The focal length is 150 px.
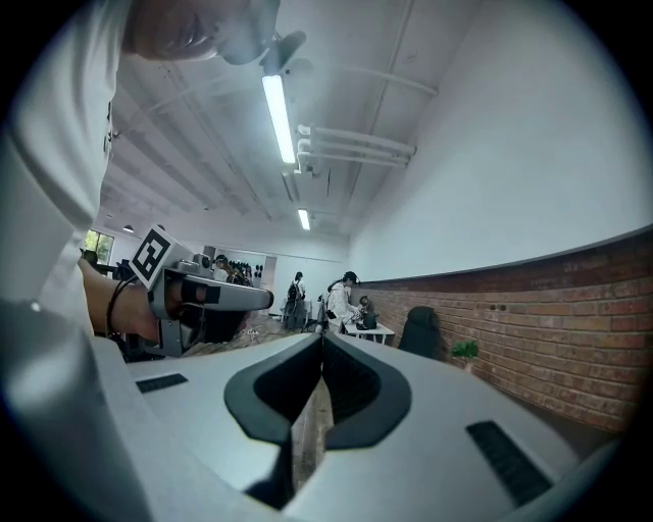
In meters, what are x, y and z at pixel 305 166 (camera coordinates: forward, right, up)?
(2.020, -0.313, 1.292)

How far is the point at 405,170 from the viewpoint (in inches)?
65.42

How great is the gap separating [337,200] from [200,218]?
5.355m

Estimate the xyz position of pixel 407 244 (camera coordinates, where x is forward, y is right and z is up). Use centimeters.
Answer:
(156.2, 88.0, 12.8)

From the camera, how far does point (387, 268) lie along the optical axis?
6.776 feet

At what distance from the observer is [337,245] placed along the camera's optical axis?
530.9cm

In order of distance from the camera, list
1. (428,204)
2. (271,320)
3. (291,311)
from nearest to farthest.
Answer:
(428,204)
(291,311)
(271,320)

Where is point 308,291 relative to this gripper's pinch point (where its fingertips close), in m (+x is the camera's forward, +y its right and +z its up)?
(4.948, -0.621, -1.135)

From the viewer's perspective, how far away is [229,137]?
1.931 metres

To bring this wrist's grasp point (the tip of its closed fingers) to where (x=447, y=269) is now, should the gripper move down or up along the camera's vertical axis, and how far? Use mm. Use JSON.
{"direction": "down", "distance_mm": 46}

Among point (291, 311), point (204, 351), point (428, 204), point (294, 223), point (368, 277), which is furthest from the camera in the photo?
point (294, 223)

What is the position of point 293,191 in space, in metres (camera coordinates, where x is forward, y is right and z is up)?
(2.691, -0.632, 1.208)

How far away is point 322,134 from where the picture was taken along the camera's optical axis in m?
1.396

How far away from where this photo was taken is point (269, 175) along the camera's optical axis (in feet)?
10.067

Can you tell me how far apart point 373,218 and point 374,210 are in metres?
0.168

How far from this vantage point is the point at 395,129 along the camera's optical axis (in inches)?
58.46

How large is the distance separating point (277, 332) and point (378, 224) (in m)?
3.354

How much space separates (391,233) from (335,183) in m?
1.674

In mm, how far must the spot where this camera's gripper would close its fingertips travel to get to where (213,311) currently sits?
147

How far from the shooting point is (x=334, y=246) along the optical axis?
17.395 ft

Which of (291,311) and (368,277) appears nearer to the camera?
(368,277)

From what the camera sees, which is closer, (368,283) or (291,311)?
(368,283)

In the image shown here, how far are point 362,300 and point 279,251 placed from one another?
11.286 ft

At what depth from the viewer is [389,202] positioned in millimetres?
2181

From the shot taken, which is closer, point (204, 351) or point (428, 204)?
point (428, 204)

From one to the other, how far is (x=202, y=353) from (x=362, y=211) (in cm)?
430.4

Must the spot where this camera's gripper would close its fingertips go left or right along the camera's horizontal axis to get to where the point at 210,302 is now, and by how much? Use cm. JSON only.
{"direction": "left", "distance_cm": 11.9}
